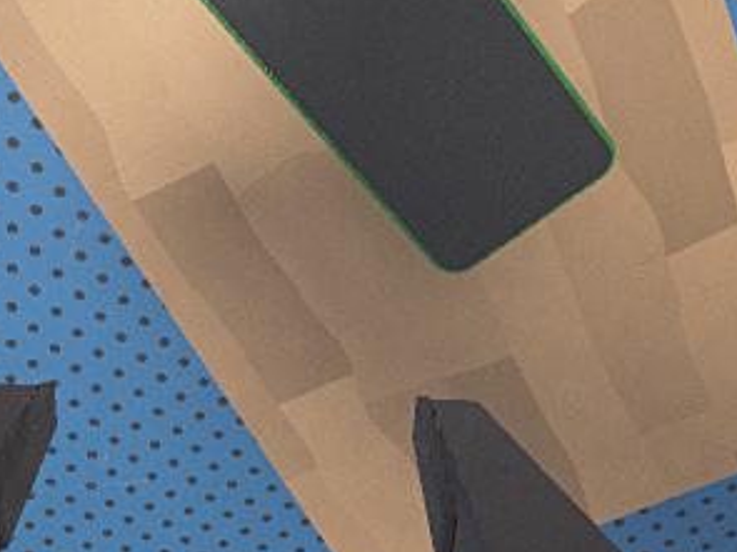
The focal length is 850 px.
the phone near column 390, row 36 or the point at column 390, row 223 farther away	point at column 390, row 223
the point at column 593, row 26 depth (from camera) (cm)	27.7
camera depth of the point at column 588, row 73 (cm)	28.6
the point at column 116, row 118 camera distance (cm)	27.7
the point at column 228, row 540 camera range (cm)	37.7
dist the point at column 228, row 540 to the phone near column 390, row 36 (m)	0.230
